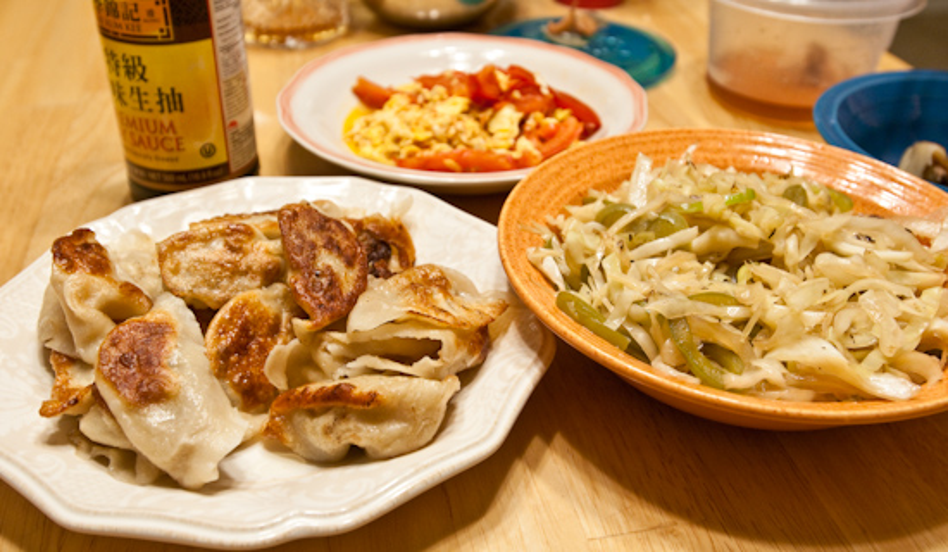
Check which of the golden browned dumpling located at (411, 326) and the white plate of tomato and egg located at (481, 95) is farther from the camera. Answer: The white plate of tomato and egg, by depth.
Can you tell me whether the white plate of tomato and egg located at (481, 95) or the red tomato piece located at (461, 161) is the bigger object? Answer: The bigger one is the white plate of tomato and egg.
Can u tell how long the golden browned dumpling located at (411, 326) is
Answer in mm. Answer: Estimated 80 mm.
